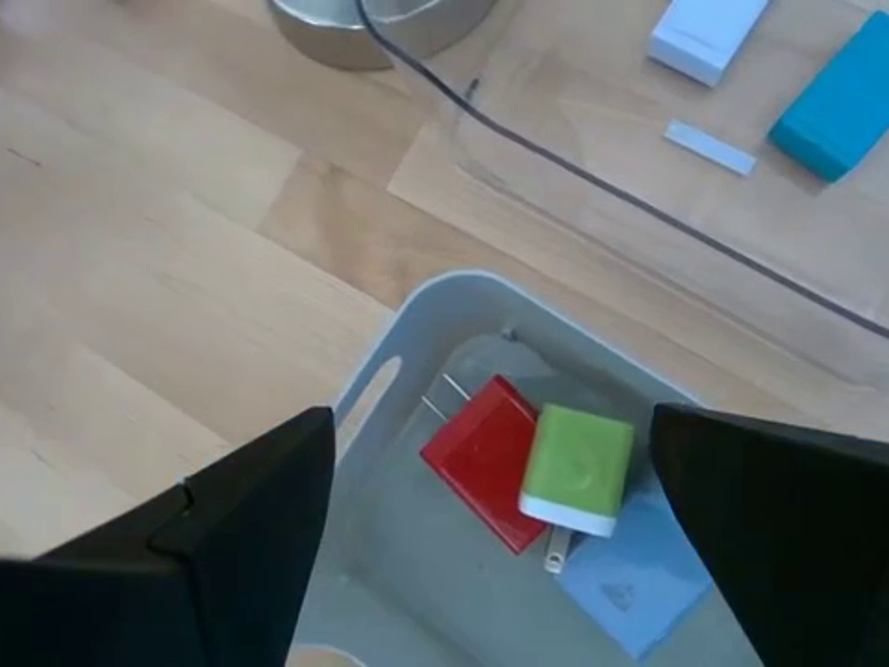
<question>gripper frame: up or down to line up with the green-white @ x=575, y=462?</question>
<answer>down</answer>
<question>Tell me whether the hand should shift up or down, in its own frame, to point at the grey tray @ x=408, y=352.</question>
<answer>down</answer>
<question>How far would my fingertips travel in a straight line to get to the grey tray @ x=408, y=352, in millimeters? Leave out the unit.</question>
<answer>116</answer>
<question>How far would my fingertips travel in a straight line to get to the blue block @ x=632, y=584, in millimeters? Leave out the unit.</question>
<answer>143</answer>
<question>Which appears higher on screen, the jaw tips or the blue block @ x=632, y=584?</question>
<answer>the jaw tips</answer>
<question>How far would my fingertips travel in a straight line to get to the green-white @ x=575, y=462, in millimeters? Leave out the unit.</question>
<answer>97</answer>
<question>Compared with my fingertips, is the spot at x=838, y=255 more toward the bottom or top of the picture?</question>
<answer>top</answer>
